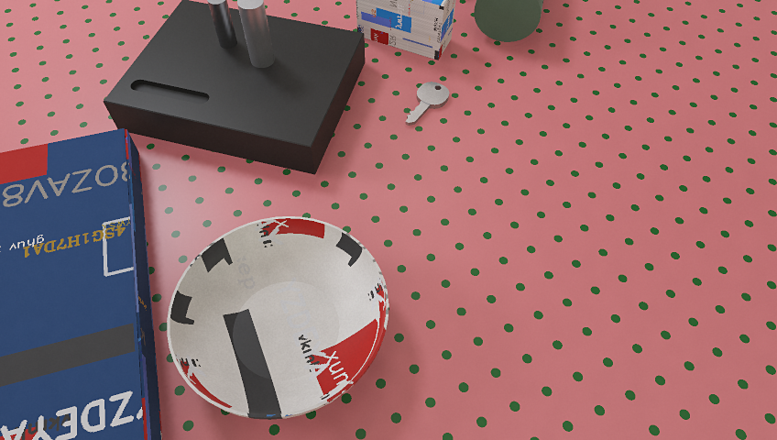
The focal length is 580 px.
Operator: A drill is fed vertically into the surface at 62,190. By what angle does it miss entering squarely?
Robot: 0°
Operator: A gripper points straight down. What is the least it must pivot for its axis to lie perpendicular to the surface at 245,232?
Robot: 76°
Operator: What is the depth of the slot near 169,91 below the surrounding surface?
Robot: 3 millimetres
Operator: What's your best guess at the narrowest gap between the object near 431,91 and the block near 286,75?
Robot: 38 millimetres
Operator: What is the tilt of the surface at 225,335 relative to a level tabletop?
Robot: 28°
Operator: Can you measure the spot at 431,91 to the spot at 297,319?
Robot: 167 millimetres
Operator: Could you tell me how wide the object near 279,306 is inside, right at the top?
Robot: 92 millimetres
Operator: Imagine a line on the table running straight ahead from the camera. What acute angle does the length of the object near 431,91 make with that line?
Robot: 33°
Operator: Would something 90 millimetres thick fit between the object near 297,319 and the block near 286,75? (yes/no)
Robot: no
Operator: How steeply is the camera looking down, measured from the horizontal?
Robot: 56°
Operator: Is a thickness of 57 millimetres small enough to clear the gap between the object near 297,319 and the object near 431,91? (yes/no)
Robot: yes
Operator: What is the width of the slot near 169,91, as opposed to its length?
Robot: 9 millimetres
